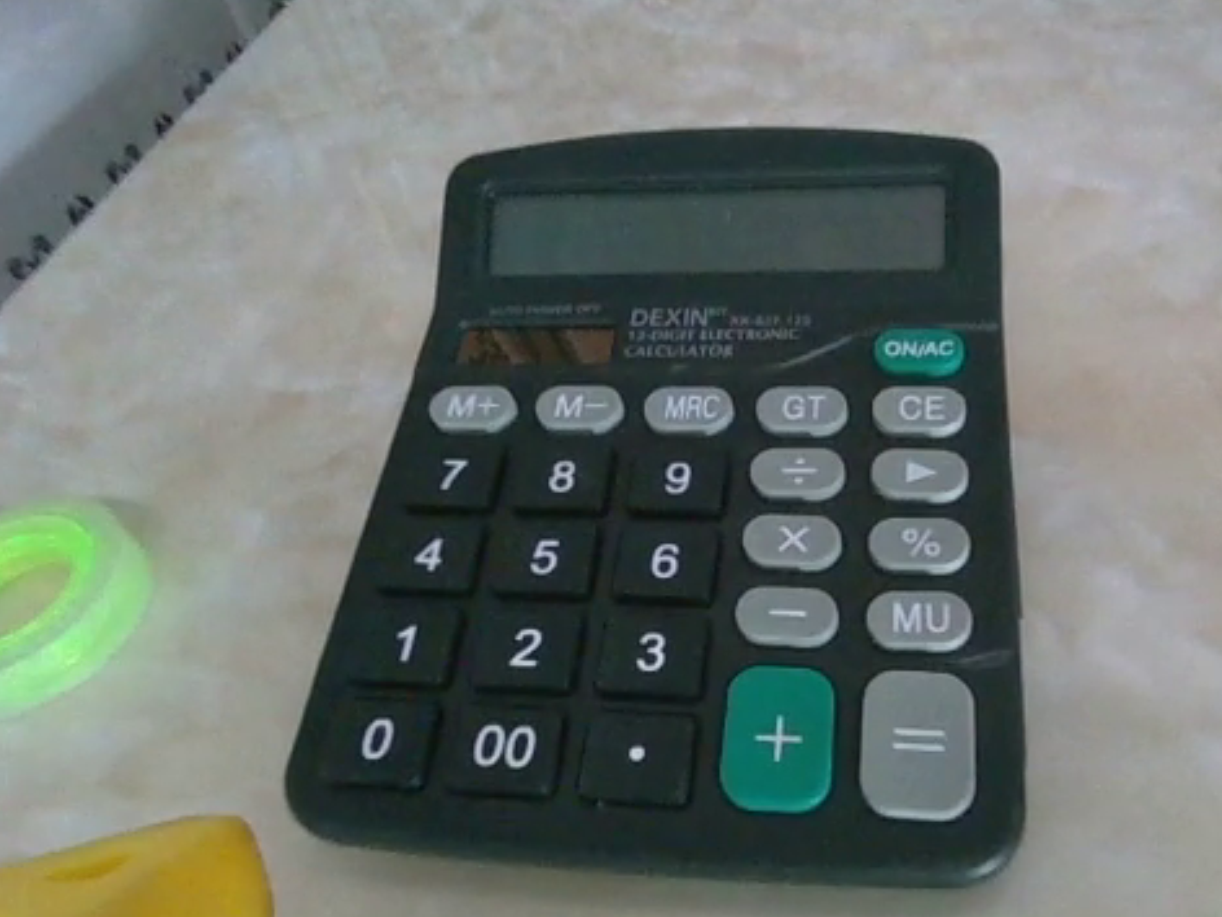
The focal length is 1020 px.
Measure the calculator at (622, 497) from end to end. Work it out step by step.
Physical span ≈ 11.8 cm
Edges: (376, 489), (1012, 512)
Span in pixels = √((1012 − 376)² + (512 − 489)²) = 636 px
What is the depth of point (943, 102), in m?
0.301
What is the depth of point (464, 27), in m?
0.365
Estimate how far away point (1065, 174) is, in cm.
27.3
